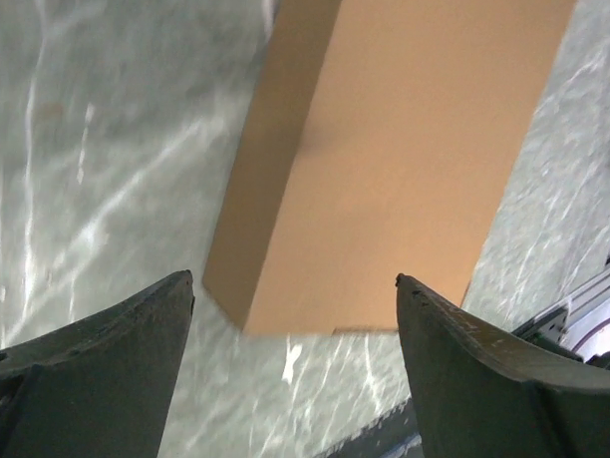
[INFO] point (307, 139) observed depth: 201 mm
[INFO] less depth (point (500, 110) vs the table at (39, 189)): the table at (39, 189)
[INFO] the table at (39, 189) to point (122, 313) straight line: 132 mm
